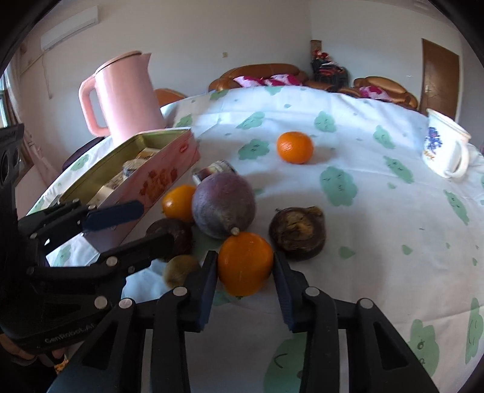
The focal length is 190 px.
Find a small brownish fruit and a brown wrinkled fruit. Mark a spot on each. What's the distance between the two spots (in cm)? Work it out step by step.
Small brownish fruit: at (180, 269), depth ~ 11.3 cm
Brown wrinkled fruit: at (298, 233), depth ~ 11.9 cm
Difference in the image plane ~ 8.2 cm
Depth difference = 11.9 - 11.3 = 0.6 cm
Straight-line distance = sqrt(difference in the image plane**2 + depth difference**2) = sqrt(8.2**2 + 0.6**2) = 8.2 cm
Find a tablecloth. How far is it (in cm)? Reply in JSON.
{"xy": [378, 242], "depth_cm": 12.6}
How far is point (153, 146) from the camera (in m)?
0.305
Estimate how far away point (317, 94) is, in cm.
31.4
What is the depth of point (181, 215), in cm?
15.2
